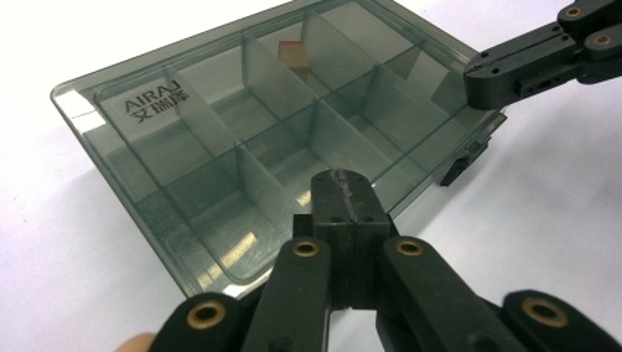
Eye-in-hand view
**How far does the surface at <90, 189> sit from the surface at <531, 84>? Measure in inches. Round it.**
9 inches.

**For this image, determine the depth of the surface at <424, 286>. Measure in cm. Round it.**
6 centimeters.

